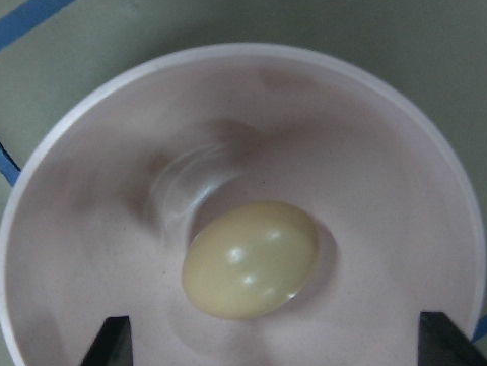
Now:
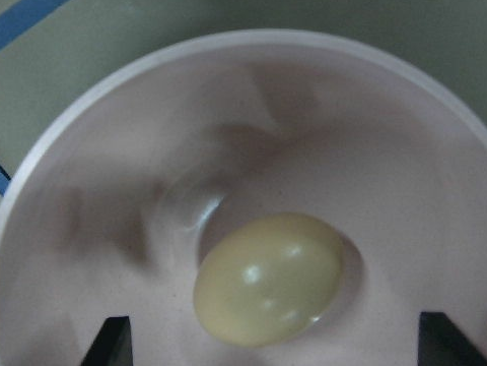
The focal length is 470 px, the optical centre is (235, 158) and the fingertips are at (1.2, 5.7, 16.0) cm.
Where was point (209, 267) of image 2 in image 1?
[196, 248]
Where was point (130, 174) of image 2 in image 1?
[127, 162]
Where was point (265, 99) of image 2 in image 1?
[251, 99]
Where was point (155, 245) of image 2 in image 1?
[148, 228]
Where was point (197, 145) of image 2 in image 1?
[188, 138]
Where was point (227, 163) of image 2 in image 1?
[216, 154]
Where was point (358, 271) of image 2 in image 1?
[332, 255]
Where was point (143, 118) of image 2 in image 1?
[141, 114]
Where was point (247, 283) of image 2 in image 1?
[230, 263]
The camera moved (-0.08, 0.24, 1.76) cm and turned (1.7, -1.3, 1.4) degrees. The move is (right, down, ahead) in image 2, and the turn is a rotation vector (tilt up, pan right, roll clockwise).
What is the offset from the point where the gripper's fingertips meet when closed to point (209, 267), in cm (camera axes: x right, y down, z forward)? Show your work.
Match in image 1: (196, 248)
Lens distortion: small
Without the rotation = (196, 248) rotated by (-1.7, 1.3, -1.4) degrees = (209, 263)
Shift in y = 263 − 267 = -4 px, too small to triangulate
Depth by eye ≈ 16.8 cm
Right of the camera = (x − centre x) × depth ÷ focal length = (209 − 235) × 16.8 ÷ 470 = -0.9 cm
Down from the camera = (y − centre y) × depth ÷ focal length = (267 − 158) × 16.8 ÷ 470 = 3.9 cm
From the fingertips = (right, down, depth) − fingertips = (-0.9, 3.9, 16.8) − (1.2, 5.7, 16.0) = (-2.1, -1.8, 0.8) cm
Would the fingertips close on that exact spot? maybe
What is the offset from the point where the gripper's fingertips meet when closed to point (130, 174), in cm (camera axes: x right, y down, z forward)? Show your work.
Match in image 1: (127, 162)
Lens distortion: small
Without the rotation = (127, 162) rotated by (-1.7, 1.3, -1.4) degrees = (138, 178)
Shift in x = 138 − 130 = 8 px, too small to triangulate
Depth by eye ≈ 16.5 cm
Right of the camera = (x − centre x) × depth ÷ focal length = (130 − 235) × 16.5 ÷ 470 = -3.7 cm
Down from the camera = (y − centre y) × depth ÷ focal length = (174 − 158) × 16.5 ÷ 470 = 0.6 cm
From the fingertips = (right, down, depth) − fingertips = (-3.7, 0.6, 16.5) − (1.2, 5.7, 16.0) = (-4.9, -5.1, 0.5) cm
Would the fingertips close on that exact spot? no
